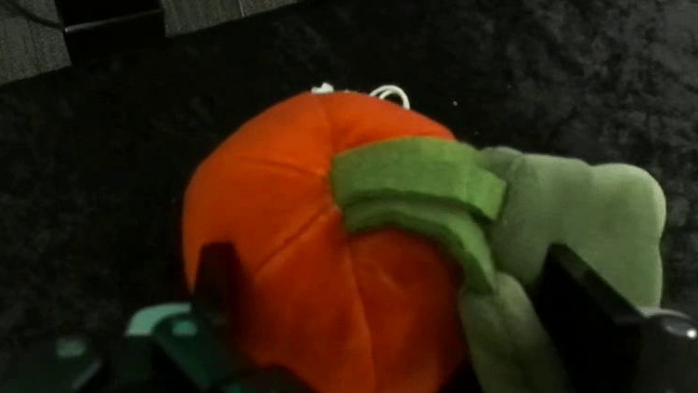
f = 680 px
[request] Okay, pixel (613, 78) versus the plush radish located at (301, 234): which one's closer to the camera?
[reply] The plush radish located at (301, 234) is closer to the camera.
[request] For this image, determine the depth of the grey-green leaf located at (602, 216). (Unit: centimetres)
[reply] It's about 17.1 centimetres away.
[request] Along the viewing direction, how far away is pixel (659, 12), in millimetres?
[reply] I'd estimate 278 millimetres.
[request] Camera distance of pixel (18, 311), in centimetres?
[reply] I'd say 18.4 centimetres.
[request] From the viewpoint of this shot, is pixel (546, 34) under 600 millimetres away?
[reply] Yes
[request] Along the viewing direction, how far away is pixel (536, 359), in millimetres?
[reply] It's 154 millimetres away.
